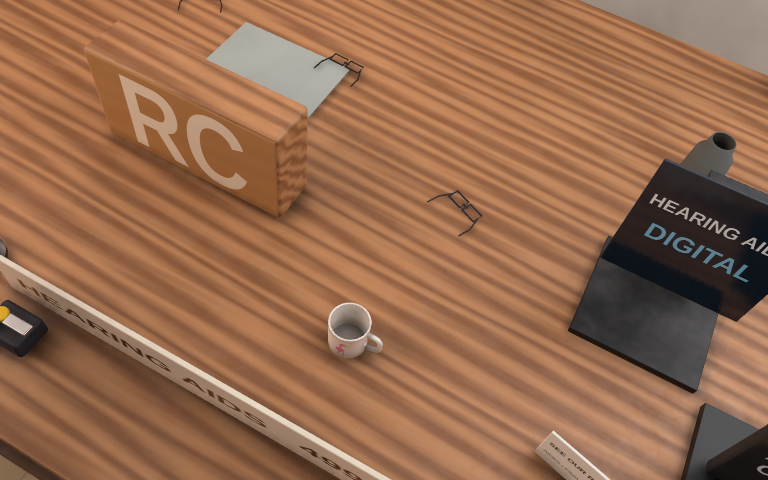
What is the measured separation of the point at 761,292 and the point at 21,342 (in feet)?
4.935

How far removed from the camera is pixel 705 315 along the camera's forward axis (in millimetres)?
1615

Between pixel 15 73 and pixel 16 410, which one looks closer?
pixel 16 410

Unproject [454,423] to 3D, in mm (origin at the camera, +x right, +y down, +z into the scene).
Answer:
(146, 381, 1427)

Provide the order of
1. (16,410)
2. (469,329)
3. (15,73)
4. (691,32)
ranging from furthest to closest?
(691,32) → (15,73) → (469,329) → (16,410)

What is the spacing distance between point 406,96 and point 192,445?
1103 millimetres

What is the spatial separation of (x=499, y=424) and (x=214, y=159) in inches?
34.50

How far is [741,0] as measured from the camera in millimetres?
2973

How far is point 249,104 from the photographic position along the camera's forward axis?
1.492 meters

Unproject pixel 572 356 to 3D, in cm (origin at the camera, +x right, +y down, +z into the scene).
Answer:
(42.3, 26.1, 154.2)

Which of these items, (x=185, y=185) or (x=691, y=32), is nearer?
(x=185, y=185)

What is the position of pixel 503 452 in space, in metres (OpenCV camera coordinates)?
(0.244, 0.434, 1.402)

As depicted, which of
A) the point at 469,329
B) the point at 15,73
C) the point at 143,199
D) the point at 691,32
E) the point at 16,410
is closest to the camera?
the point at 16,410

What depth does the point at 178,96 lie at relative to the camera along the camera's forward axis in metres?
1.495

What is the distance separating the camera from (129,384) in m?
1.404

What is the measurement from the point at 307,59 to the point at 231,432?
1099 millimetres

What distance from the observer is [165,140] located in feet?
5.438

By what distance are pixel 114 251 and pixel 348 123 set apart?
691 mm

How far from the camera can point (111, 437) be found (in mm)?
1341

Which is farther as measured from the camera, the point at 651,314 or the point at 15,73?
the point at 15,73

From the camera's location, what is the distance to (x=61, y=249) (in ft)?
5.132

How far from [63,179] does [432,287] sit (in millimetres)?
933

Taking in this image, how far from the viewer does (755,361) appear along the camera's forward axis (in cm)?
158.2
